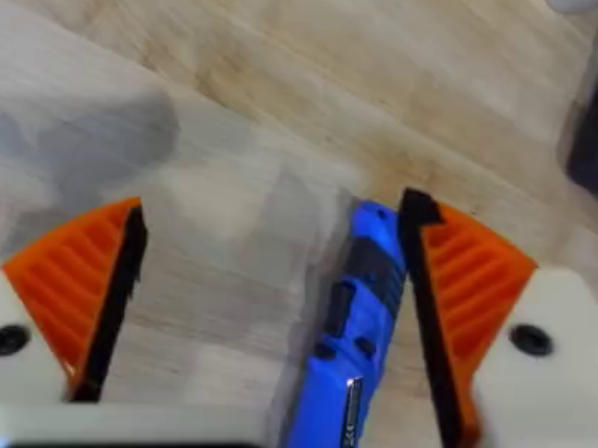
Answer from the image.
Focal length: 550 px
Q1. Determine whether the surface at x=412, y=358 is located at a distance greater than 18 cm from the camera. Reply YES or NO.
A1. YES

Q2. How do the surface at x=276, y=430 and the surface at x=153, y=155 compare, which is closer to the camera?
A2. surface at x=153, y=155

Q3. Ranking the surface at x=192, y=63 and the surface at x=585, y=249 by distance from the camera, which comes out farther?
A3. surface at x=585, y=249

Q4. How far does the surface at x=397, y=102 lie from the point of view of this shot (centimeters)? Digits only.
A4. 38.0

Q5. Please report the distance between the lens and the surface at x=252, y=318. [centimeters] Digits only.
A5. 34.2

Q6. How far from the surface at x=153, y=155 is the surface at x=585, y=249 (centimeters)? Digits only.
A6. 38.8

